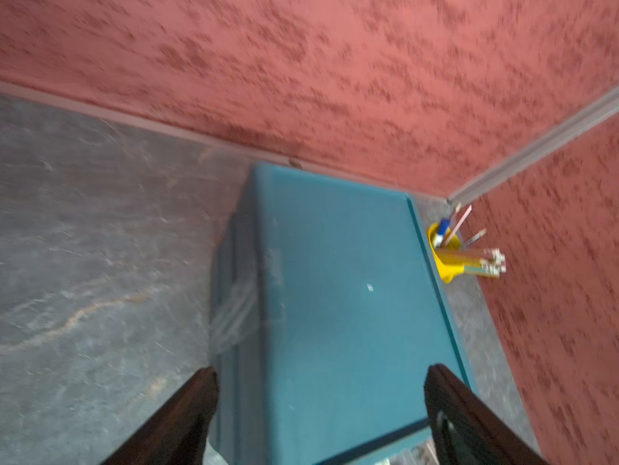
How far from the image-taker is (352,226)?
0.774ft

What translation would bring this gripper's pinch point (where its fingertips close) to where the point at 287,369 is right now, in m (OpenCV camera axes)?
(-0.017, 0.028, 0.064)

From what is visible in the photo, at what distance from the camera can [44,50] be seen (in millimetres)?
354

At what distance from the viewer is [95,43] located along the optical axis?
35.1cm

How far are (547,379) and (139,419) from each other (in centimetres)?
80.0

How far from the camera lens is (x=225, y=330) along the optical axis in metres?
0.25

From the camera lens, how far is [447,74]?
439mm

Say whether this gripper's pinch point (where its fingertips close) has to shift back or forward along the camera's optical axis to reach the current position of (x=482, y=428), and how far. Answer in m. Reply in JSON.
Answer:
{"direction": "back", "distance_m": 0.032}

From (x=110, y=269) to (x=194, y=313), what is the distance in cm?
11.0

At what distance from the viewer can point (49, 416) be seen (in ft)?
0.87

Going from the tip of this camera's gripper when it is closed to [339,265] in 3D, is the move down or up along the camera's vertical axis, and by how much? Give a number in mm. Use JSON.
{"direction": "up", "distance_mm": 24}

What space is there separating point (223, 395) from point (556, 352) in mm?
729

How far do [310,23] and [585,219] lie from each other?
2.222 feet

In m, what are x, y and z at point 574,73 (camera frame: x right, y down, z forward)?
(0.500, -0.281, 0.464)

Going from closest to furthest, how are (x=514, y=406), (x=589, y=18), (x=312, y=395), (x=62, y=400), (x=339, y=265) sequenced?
(x=312, y=395)
(x=339, y=265)
(x=62, y=400)
(x=589, y=18)
(x=514, y=406)

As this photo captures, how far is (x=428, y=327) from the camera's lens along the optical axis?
22.8 centimetres

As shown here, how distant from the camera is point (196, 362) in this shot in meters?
0.33

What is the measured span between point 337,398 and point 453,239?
435mm

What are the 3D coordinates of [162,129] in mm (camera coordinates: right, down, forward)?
(-243, -161, 443)

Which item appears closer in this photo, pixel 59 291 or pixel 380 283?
pixel 380 283

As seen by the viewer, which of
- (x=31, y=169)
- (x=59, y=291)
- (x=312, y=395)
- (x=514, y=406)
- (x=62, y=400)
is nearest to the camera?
(x=312, y=395)

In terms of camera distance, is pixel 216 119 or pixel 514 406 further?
pixel 514 406

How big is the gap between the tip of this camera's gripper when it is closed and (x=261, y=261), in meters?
0.10

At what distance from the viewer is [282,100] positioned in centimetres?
45.1

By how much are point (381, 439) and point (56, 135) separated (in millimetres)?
505

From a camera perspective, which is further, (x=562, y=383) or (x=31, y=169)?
(x=562, y=383)

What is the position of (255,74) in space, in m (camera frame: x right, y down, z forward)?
(-0.083, -0.230, 0.406)
